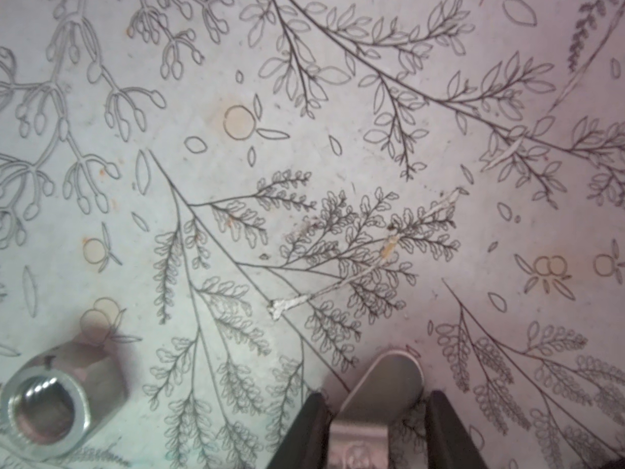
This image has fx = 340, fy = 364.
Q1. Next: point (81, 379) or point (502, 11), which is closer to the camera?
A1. Point (502, 11) is closer to the camera.

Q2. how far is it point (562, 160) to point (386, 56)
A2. 2.2 inches

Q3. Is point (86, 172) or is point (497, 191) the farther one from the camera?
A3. That would be point (86, 172).

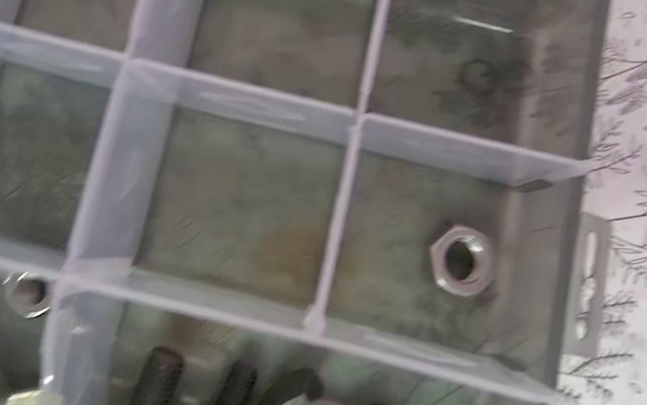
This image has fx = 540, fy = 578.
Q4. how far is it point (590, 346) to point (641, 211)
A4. 2.2 inches

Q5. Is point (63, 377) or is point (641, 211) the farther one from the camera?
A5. That would be point (641, 211).

